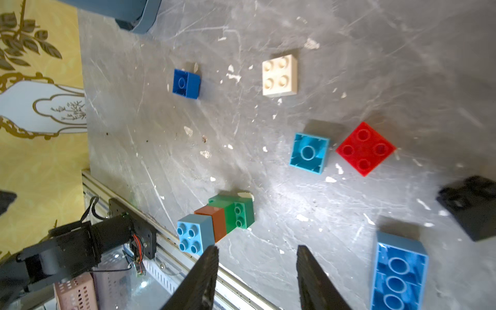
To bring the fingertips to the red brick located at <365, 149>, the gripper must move 9.2 centimetres right, 2.7 centimetres up and 7.1 centimetres forward.
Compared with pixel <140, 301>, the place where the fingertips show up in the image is higher.
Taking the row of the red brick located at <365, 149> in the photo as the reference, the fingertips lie below it.
